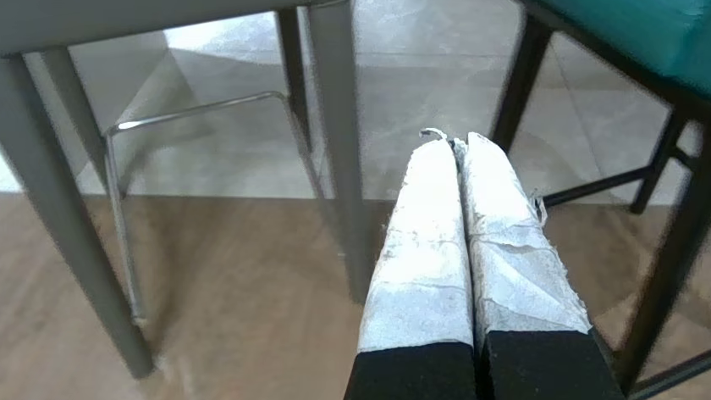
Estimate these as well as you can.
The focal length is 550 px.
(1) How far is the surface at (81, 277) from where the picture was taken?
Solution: 703 millimetres
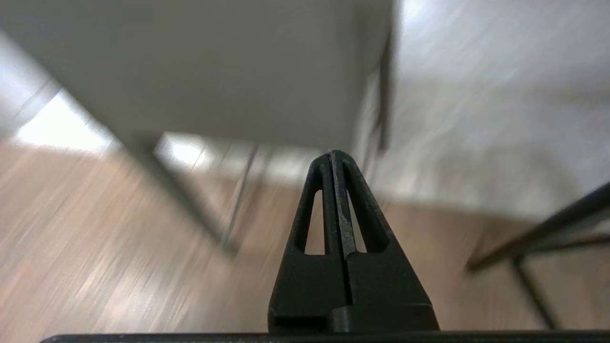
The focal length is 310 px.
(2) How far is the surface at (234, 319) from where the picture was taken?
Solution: 771 millimetres
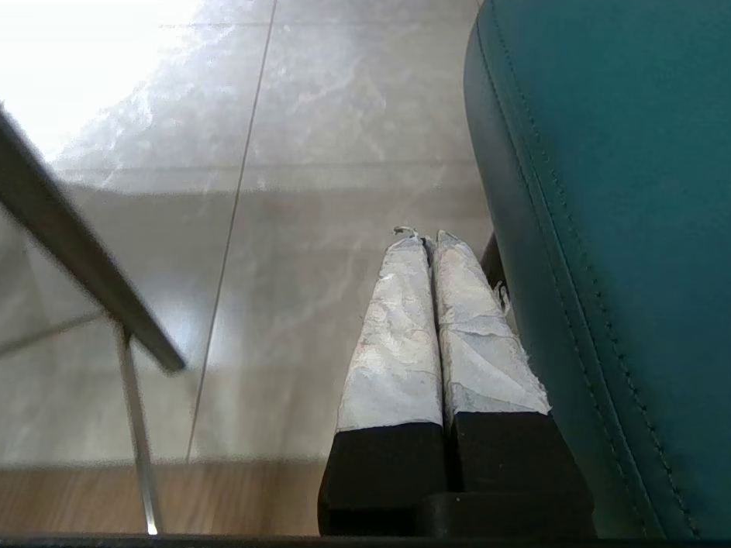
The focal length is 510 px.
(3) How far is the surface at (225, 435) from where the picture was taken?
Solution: 733 millimetres
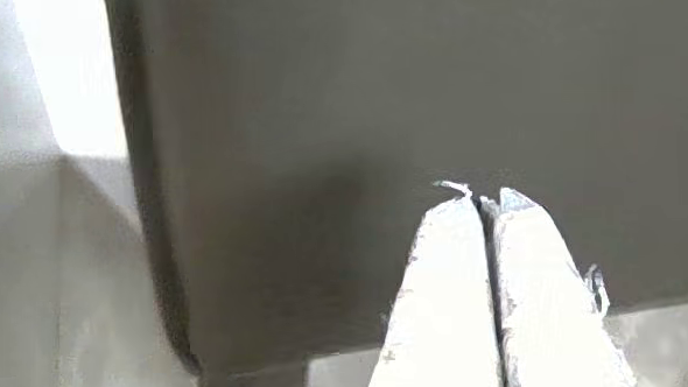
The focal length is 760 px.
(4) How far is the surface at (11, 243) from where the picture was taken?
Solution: 746 millimetres
